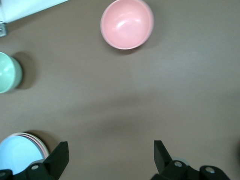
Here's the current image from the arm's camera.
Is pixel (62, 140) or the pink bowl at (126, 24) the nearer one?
the pink bowl at (126, 24)
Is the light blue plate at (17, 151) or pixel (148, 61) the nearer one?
pixel (148, 61)
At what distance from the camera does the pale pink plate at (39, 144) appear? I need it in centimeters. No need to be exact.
48cm
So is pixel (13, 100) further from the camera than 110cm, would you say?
no
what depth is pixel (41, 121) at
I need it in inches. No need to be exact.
20in
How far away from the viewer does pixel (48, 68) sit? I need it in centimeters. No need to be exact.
49cm
